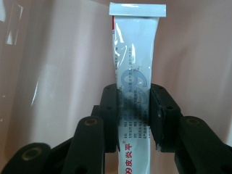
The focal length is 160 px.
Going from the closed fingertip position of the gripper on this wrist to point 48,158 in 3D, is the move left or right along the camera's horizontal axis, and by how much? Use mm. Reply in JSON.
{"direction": "left", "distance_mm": 36}

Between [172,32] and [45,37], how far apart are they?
0.444ft

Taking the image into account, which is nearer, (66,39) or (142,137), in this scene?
(142,137)

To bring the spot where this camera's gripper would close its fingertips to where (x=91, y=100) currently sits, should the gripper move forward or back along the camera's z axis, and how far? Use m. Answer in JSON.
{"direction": "forward", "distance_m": 0.078}

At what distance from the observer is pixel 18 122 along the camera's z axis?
17.5 centimetres

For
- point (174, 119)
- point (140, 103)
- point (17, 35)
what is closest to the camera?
point (174, 119)

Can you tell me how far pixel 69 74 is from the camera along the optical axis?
0.18 meters

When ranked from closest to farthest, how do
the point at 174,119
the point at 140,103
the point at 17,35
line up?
the point at 174,119
the point at 140,103
the point at 17,35

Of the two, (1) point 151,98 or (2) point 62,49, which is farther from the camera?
(2) point 62,49

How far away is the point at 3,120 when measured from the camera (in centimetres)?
17.1

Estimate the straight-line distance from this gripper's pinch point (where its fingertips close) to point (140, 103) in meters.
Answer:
0.02

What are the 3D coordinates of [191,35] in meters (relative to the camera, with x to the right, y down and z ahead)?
(0.064, -0.044, 0.132)

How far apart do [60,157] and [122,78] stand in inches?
2.08

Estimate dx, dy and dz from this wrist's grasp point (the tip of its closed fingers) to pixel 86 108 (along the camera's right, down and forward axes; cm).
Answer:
(-4.8, 1.8, 7.8)

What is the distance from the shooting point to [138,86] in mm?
95

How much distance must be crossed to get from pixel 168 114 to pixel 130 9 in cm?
5.9

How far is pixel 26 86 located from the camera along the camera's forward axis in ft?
0.56

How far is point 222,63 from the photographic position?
0.319 feet

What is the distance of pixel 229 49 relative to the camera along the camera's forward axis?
3.73 inches

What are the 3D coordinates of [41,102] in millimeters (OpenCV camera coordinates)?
(-84, 18, 179)

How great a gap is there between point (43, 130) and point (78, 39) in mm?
112

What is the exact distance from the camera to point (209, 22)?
0.11 m

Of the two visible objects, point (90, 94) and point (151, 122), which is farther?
point (90, 94)

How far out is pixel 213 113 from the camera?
0.10 meters

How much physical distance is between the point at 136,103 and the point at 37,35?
5.40 inches

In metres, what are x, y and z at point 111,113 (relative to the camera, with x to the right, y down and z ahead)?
(-0.002, 0.013, 0.076)

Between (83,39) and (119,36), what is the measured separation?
0.333 feet
